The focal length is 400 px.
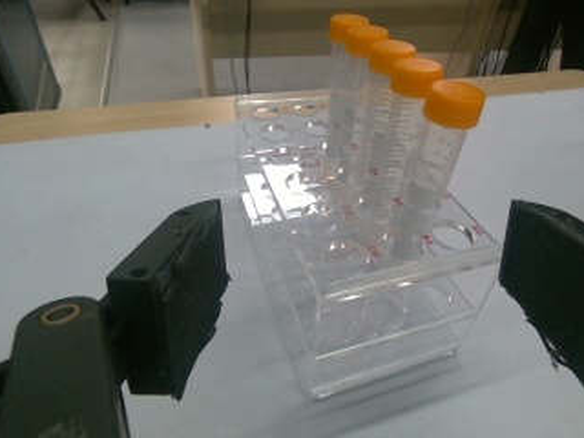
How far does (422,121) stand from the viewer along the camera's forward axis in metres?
0.164

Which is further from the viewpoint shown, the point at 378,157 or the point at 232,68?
the point at 232,68

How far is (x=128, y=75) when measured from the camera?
2.121m

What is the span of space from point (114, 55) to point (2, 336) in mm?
2517

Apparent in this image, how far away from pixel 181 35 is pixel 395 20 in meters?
1.687

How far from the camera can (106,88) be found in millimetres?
1987

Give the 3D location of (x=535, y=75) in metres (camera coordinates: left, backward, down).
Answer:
(-0.361, -0.556, -0.212)

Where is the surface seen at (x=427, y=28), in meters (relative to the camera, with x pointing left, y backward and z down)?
(-0.543, -1.530, -0.760)

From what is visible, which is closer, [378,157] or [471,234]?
[471,234]

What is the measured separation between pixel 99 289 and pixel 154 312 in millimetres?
172

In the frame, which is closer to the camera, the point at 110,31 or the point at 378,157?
the point at 378,157

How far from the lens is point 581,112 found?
0.422m

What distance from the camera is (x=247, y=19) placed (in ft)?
4.441

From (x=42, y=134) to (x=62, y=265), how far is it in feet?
0.670

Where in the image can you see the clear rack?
[375, 302]

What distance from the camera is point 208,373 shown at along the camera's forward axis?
184 millimetres

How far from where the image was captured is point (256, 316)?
0.681 feet

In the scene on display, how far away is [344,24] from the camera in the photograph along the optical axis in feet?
0.667
